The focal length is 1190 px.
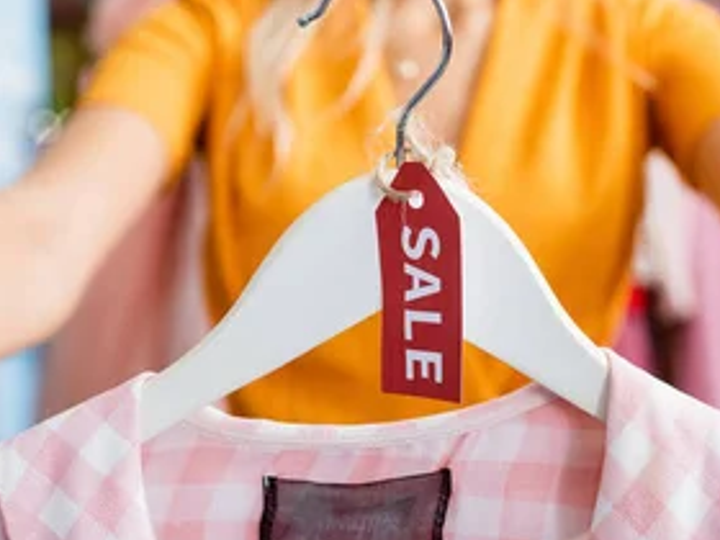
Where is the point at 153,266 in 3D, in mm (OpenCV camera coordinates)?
(-159, -3, 913)

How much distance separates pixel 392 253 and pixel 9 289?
0.85 ft

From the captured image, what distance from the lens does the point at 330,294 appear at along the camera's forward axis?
1.64 feet

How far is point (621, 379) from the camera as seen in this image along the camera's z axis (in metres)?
0.49

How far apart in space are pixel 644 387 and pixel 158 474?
0.21 meters

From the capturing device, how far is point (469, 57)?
0.71 m

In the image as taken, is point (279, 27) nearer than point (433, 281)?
No

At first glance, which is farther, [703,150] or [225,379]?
[703,150]

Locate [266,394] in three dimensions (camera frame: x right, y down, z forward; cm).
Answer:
(-5, 7, 67)

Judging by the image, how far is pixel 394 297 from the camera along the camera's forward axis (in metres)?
0.49

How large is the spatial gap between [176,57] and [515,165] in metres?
0.25

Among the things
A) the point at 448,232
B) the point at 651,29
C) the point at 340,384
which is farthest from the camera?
the point at 651,29

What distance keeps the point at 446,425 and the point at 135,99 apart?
344 mm

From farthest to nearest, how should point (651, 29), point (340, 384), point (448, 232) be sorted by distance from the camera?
point (651, 29)
point (340, 384)
point (448, 232)

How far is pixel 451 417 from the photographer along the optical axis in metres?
0.52

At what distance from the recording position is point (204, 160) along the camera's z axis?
2.77ft

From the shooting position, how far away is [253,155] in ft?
2.47

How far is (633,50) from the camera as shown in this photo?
2.51 feet

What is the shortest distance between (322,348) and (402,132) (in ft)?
0.59

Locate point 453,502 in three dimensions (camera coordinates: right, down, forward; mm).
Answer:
(40, 100, 510)

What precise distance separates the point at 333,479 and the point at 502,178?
0.76ft

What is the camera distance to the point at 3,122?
5.96ft

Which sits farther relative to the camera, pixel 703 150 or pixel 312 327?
pixel 703 150
